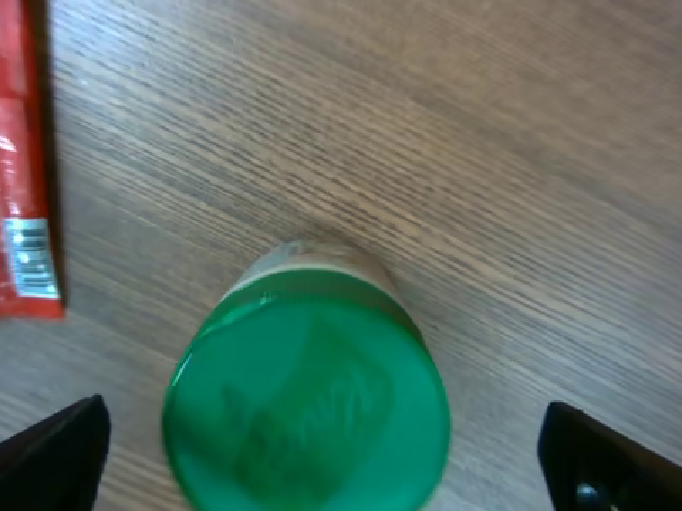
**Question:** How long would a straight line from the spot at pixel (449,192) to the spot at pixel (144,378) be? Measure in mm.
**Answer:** 145 mm

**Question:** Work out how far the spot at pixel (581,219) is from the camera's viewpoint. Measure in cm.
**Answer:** It's roughly 18.1 cm from the lens.

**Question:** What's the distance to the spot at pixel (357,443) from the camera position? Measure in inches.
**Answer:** Roughly 3.9 in from the viewpoint.

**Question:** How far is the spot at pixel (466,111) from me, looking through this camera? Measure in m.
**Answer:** Roughly 0.173 m.

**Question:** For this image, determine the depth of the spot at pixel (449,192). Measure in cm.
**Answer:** Close to 17.8 cm.

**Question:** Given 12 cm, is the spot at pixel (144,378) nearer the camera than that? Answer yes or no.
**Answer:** No

